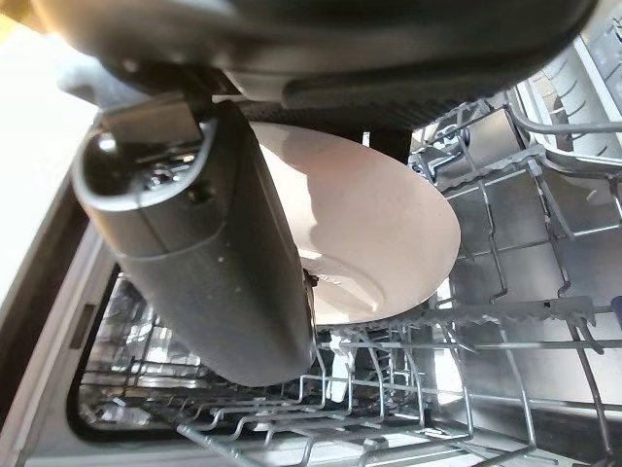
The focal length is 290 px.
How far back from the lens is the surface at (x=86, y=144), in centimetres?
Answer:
I'd say 5.3 cm.
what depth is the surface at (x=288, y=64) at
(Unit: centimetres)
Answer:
I'd say 4.7 cm.
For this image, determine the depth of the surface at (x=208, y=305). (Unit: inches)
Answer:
It's 2.4 in away.
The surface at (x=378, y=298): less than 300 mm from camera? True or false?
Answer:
true
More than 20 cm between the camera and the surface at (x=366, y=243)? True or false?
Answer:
false
